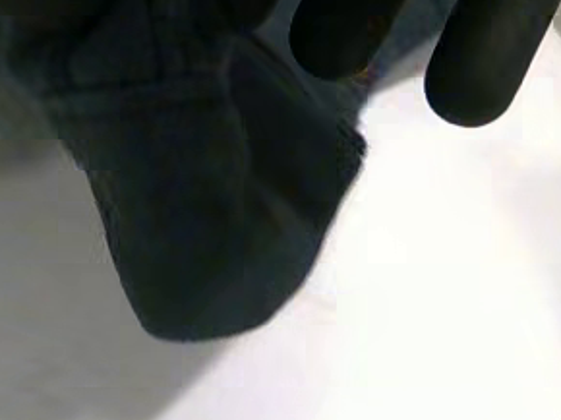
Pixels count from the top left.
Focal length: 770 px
> Pixel (x=451, y=74) and pixel (x=70, y=345): which one is nearer to the camera?
1: pixel (x=451, y=74)
2: pixel (x=70, y=345)
1
> What's the range from the camera to pixel (x=57, y=297)?
1: 31 cm
2: 16 cm
2
> What depth would a depth sensor at the camera report for pixel (x=488, y=362)?
1: 3 cm
2: 26 cm
3: 6 cm
4: 13 cm
2
